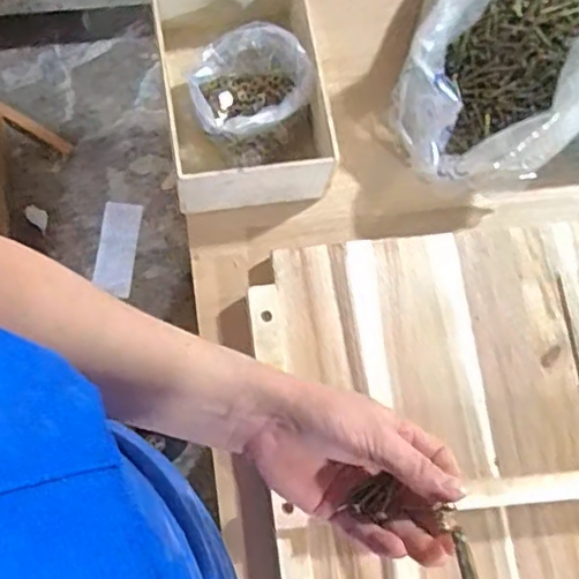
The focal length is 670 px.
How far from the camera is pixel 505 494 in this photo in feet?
1.70

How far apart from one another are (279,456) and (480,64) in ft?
1.45

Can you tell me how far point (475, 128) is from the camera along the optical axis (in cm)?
66.4

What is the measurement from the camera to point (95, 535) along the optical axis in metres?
0.23

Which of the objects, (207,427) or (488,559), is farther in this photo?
(488,559)

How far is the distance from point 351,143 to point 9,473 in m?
0.50

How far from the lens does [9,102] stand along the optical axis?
4.785 ft

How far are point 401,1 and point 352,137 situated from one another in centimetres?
15.6

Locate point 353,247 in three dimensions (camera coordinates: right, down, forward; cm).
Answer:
(5.2, -3.4, 60.7)

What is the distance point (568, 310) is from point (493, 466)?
0.15m

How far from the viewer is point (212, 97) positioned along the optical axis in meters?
0.62

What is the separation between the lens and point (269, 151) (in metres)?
0.62

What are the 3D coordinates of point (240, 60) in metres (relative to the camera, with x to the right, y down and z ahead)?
(-0.048, -0.203, 0.620)

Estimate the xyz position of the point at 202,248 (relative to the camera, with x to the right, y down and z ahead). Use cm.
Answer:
(-8.1, -3.5, 60.0)

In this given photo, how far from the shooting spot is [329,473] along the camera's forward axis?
391mm

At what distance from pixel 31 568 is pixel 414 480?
0.22m

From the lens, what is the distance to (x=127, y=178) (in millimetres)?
1445

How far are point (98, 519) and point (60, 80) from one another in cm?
144.0

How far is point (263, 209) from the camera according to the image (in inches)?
24.41
